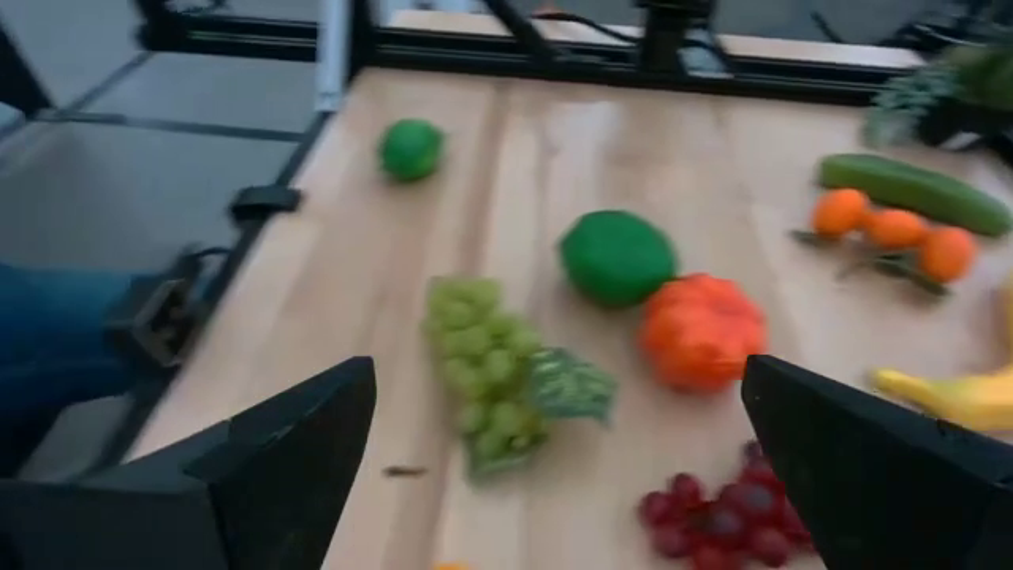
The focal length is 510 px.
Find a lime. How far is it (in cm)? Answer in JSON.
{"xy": [409, 149], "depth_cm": 44.4}
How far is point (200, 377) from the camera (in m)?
0.33
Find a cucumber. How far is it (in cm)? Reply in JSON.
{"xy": [906, 187], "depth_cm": 45.7}
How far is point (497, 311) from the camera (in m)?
0.31
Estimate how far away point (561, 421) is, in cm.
31.7
